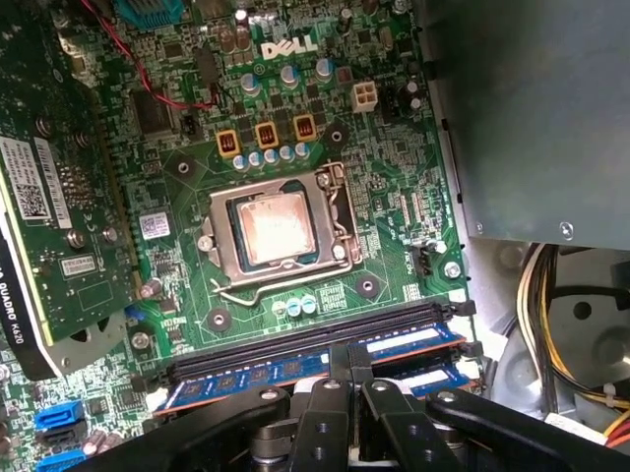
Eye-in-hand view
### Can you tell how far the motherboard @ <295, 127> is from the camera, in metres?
0.181 m

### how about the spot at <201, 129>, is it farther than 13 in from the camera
no

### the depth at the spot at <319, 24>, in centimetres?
18.6 cm

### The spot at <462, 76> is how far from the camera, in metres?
0.175 m

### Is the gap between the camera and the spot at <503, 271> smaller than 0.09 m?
no

